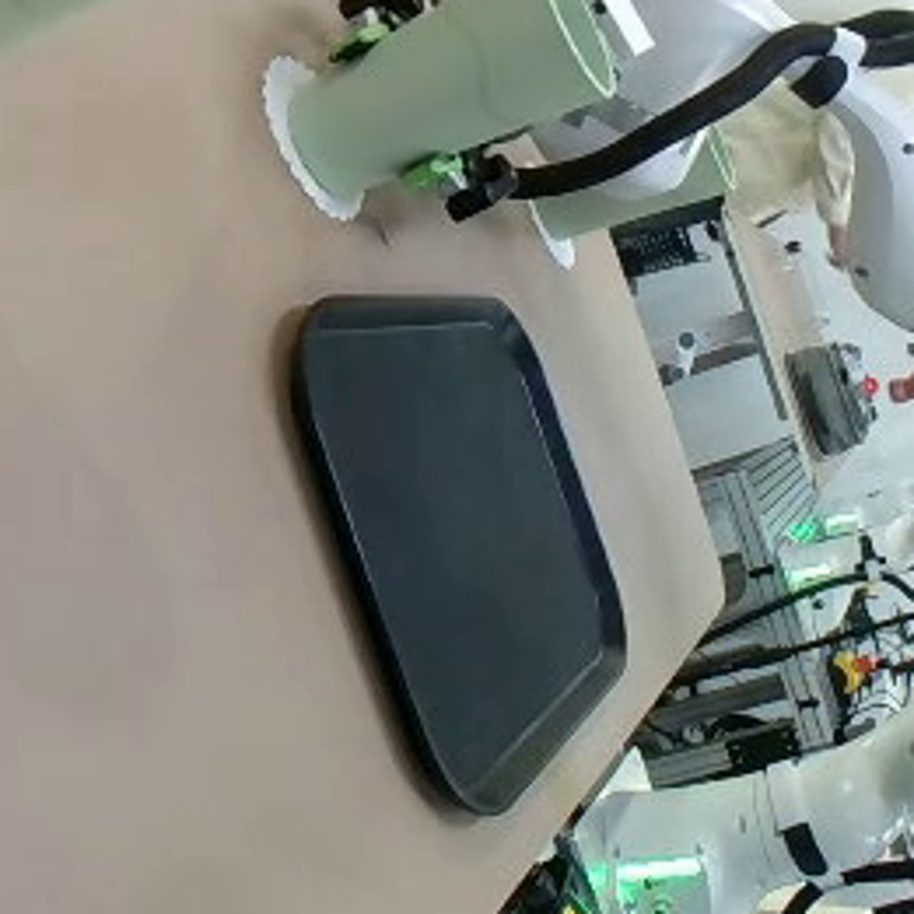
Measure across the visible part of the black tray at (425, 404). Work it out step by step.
Physical size ≈ 28.0 cm
Edges: (385, 298), (546, 761)
Size in the image = sqrt((546 - 385)^2 + (761 - 298)^2) = 490 px
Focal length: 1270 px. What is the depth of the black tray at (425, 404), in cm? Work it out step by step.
Distance from the camera = focal length * physical size / size in the image = 1270 * 28.0 / 490 = 72.6 cm
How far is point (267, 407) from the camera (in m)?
0.56
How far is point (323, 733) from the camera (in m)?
0.51
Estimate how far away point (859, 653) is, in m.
2.38
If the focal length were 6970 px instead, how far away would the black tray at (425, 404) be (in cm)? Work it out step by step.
Distance from the camera = focal length * physical size / size in the image = 6970 * 28.0 / 490 = 398.3 cm
